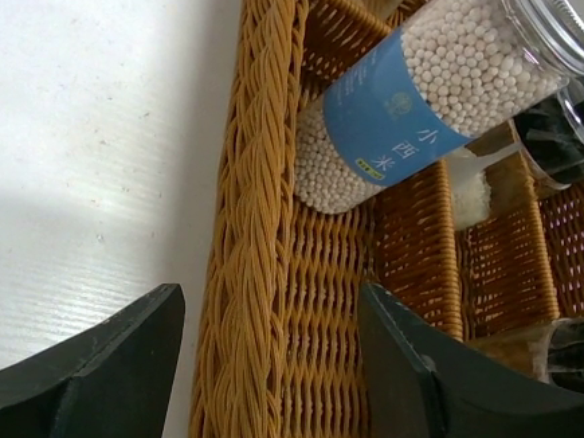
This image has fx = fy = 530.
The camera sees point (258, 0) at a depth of 29.3 cm.
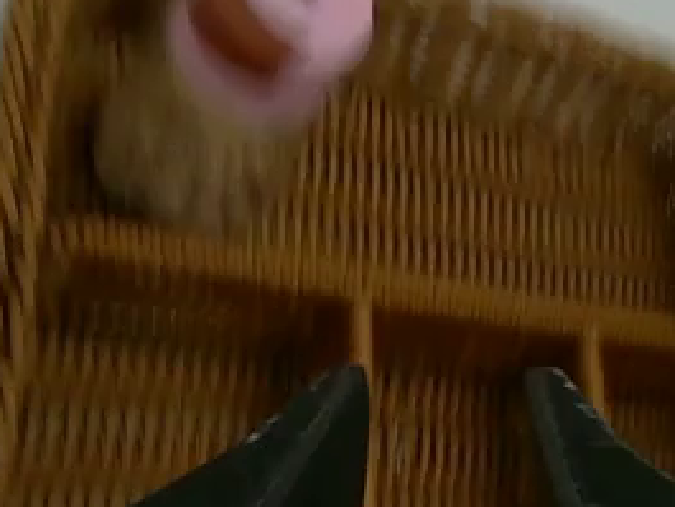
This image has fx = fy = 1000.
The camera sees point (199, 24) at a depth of 26.3 cm.
